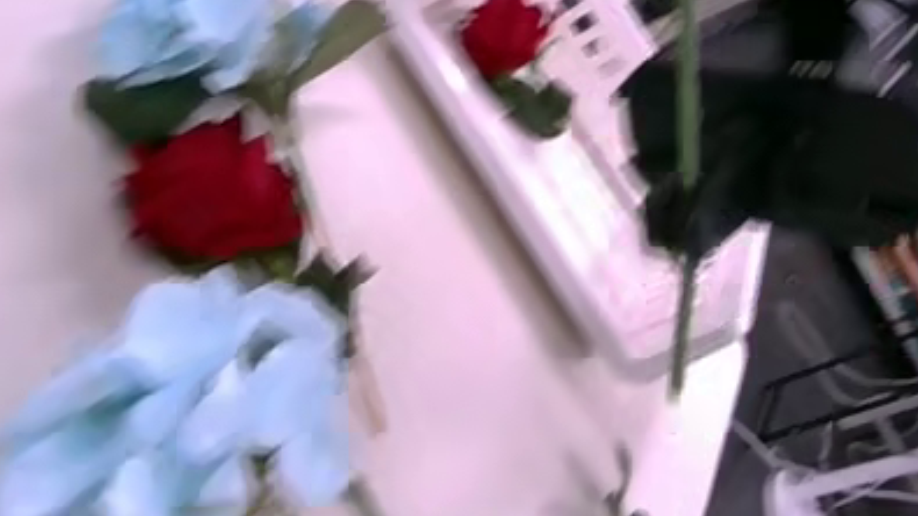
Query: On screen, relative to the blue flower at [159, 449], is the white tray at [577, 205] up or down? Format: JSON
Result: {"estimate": "up"}
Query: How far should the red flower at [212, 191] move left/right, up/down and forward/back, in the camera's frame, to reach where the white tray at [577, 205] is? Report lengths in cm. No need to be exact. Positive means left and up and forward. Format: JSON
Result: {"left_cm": -25, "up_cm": 0, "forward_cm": 41}
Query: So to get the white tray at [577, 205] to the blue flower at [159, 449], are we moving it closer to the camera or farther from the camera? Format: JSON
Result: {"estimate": "closer"}
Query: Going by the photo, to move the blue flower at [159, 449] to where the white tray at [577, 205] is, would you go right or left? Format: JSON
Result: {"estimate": "right"}
